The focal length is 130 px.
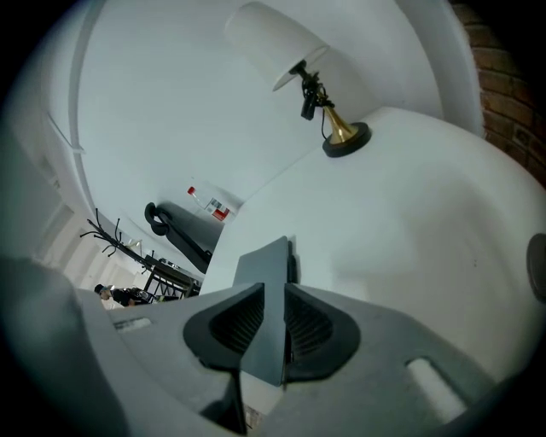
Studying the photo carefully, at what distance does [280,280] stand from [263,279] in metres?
0.038

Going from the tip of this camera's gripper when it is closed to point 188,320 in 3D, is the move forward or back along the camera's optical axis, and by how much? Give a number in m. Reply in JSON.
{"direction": "back", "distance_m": 0.061}

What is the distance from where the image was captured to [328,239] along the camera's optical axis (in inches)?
7.27

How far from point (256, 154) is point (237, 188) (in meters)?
0.178

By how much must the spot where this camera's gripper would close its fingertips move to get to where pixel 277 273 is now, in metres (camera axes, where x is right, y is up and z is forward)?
(0.014, -0.033, 0.090)

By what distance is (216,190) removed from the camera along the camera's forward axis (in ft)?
1.887

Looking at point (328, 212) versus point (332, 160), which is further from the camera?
point (332, 160)

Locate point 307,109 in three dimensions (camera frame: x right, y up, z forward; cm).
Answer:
(7.3, 23.6, 22.5)

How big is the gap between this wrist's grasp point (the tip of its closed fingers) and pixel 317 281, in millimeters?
89

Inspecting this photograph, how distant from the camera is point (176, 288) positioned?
217.1cm

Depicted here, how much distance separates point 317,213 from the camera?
23.2 centimetres

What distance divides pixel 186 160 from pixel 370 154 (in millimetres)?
640

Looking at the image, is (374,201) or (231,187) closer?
(374,201)

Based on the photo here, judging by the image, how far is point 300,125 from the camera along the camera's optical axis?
354 millimetres

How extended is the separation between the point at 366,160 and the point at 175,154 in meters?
0.673

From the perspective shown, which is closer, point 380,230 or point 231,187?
point 380,230

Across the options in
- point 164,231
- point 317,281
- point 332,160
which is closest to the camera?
point 317,281

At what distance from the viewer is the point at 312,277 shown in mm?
167

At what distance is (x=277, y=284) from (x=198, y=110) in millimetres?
557

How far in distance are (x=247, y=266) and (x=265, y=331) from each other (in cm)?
13.8

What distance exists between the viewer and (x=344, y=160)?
0.260 m

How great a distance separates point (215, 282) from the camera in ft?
1.177

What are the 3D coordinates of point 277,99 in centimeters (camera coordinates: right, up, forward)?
(1.3, 35.7, 30.4)

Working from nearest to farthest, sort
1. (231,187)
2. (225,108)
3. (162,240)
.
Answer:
(225,108) < (231,187) < (162,240)

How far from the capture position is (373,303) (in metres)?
0.098

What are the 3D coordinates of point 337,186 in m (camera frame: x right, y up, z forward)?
(0.124, 0.064, 0.233)

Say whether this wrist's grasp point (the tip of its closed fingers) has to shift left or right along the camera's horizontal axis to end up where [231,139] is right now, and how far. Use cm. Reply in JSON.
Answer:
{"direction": "left", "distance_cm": 14.1}
